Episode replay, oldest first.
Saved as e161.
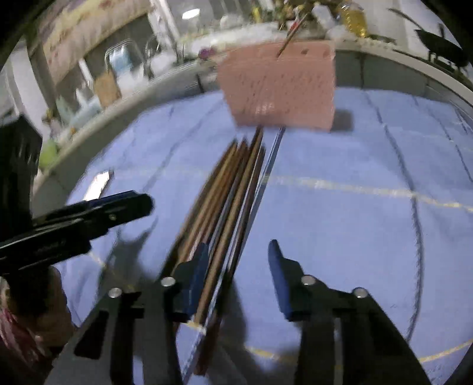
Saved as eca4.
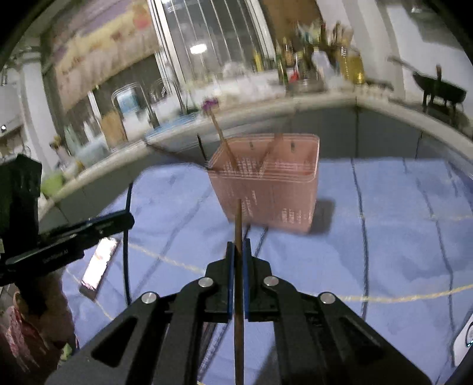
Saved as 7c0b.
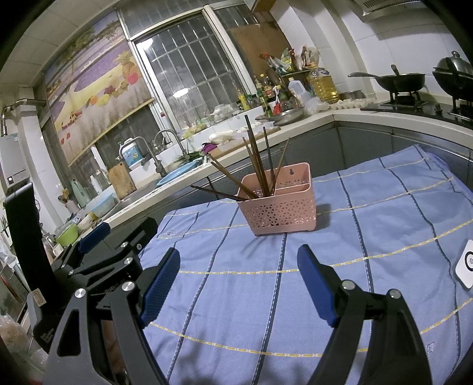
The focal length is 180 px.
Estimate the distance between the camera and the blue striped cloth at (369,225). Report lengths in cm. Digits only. 29.6
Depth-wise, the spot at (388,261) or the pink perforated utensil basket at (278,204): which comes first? spot at (388,261)
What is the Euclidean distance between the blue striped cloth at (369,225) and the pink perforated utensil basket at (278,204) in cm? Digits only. 20.1
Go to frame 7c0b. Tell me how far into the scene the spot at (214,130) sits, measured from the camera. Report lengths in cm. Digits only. 123.4
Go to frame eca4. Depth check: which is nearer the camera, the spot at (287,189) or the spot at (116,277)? spot at (287,189)
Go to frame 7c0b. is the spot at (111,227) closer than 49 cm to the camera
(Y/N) N
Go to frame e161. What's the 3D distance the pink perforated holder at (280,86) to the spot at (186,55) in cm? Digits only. 105.7
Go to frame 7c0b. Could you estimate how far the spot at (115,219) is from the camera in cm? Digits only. 82.1
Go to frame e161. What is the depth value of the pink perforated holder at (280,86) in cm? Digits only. 19.0
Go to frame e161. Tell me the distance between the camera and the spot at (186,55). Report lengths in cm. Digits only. 81.5
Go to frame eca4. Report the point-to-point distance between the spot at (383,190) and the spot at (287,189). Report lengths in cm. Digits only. 23.6
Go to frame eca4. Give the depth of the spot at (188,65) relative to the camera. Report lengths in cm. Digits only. 103.6
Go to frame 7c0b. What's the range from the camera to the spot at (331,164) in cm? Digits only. 90.9
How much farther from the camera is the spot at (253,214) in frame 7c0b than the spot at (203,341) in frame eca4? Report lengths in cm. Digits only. 22.0
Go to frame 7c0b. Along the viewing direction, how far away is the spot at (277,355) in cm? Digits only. 19.0
